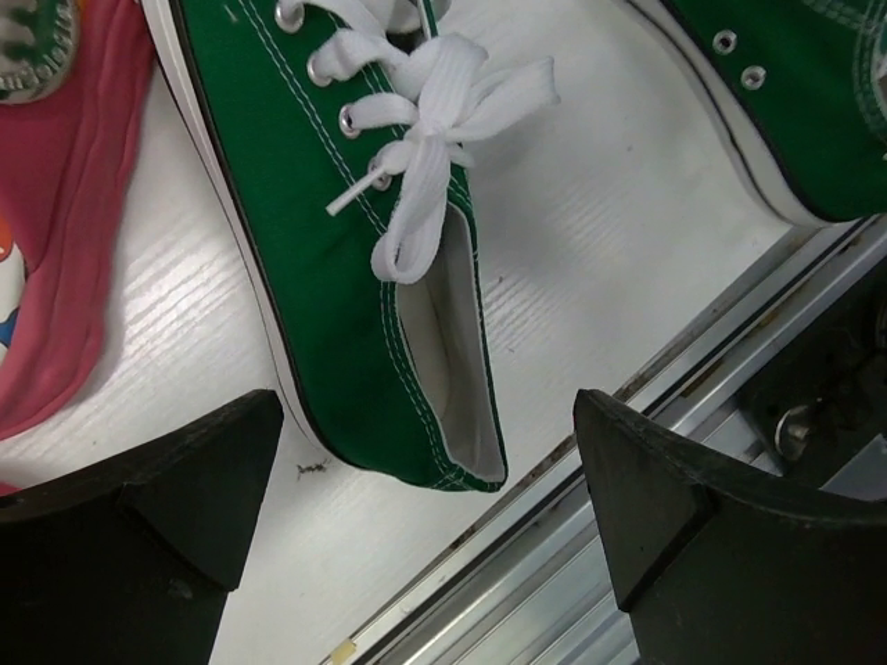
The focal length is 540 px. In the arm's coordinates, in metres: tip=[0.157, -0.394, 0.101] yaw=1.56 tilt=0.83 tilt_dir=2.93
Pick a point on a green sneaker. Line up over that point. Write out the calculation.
Green sneaker: pixel (330, 132)
Spot straight below the gripper: (412, 385)
Error right in the picture: about -0.024 m
Error up in the picture: about 0.077 m
Picture right, in the arm's axes = (cos(yaw), sin(yaw)) = (cos(1.56), sin(1.56)) = (0.011, 1.000)
Picture up, in the arm's axes = (-sin(yaw), cos(yaw)) = (-1.000, 0.011)
Move = error right * picture right + error up * picture up = -0.024 * (0.011, 1.000) + 0.077 * (-1.000, 0.011) = (-0.077, -0.023) m
Target = tip + move = (0.157, -0.394) + (-0.077, -0.023) = (0.080, -0.417) m
Length of the move = sqrt((-0.077)^2 + (-0.023)^2) = 0.080 m
Already lined up (within 0.02 m)? 0.080 >= 0.02, so no
